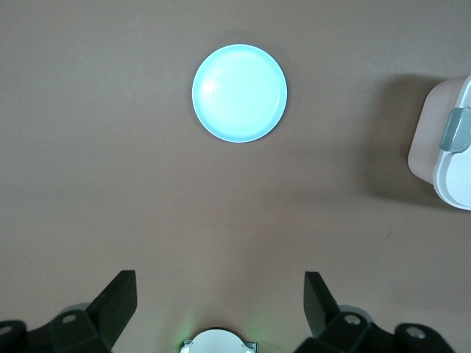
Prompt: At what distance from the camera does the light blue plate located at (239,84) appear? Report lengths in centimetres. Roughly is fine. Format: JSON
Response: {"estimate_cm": 55}

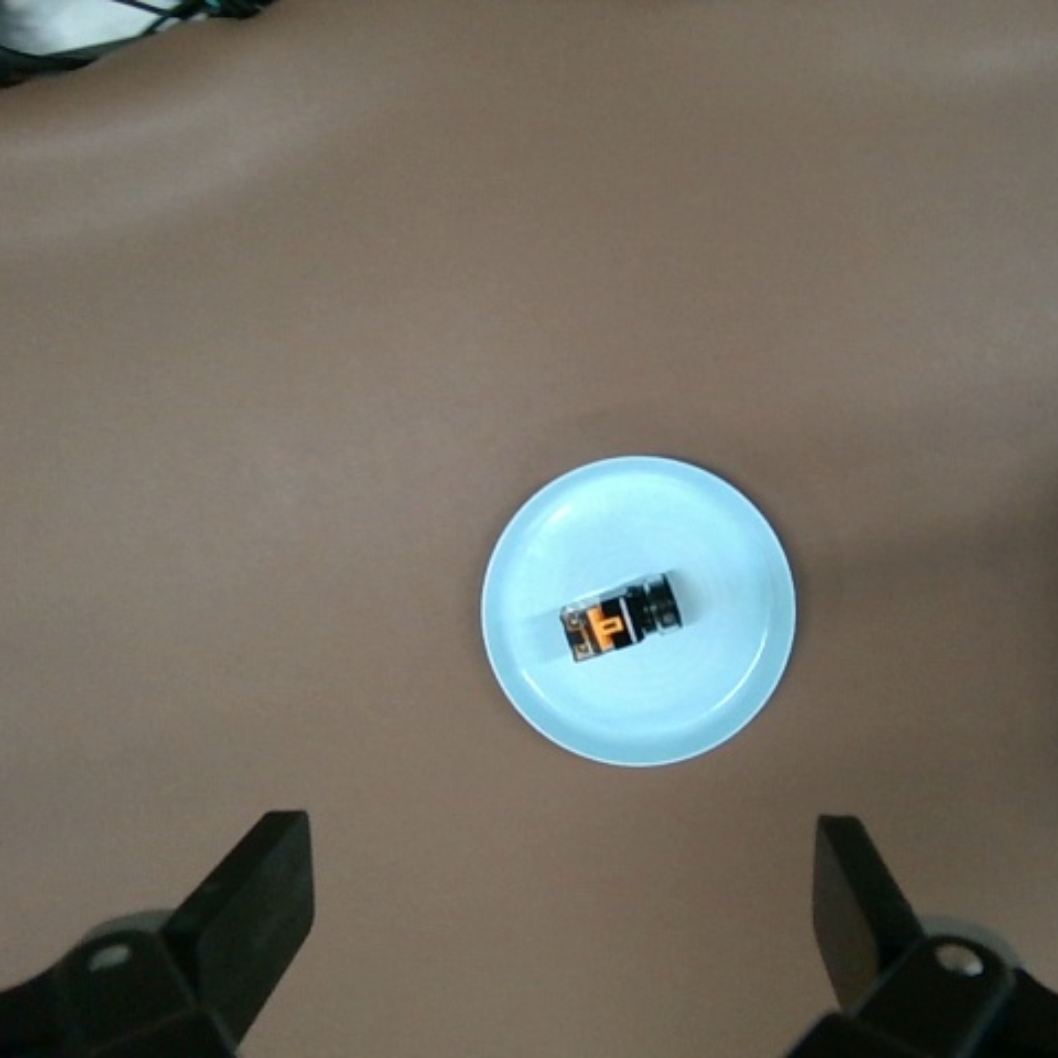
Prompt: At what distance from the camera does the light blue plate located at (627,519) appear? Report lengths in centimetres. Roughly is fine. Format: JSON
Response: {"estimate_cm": 50}

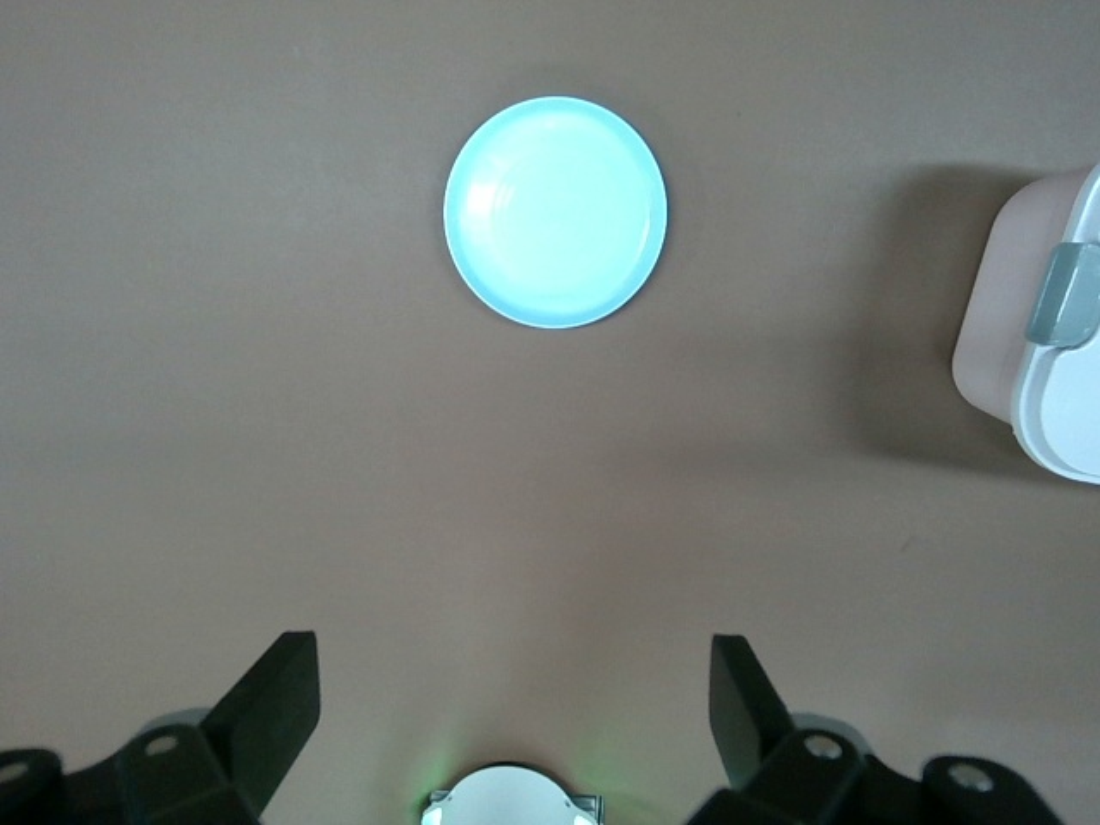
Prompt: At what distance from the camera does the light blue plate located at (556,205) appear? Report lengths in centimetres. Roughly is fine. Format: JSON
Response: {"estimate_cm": 55}

